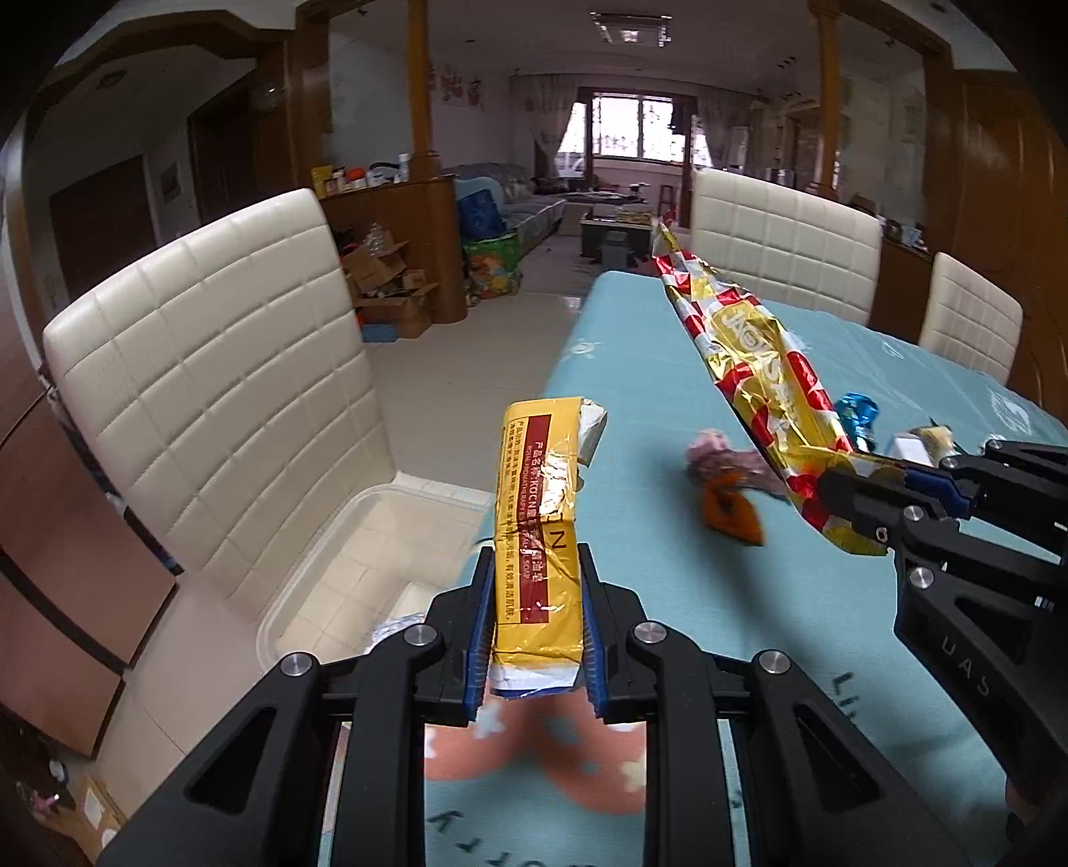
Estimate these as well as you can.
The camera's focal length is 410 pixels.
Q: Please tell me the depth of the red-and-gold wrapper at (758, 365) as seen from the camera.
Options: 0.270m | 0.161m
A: 0.161m
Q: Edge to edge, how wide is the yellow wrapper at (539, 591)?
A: 0.020m
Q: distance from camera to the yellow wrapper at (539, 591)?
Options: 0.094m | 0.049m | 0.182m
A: 0.094m
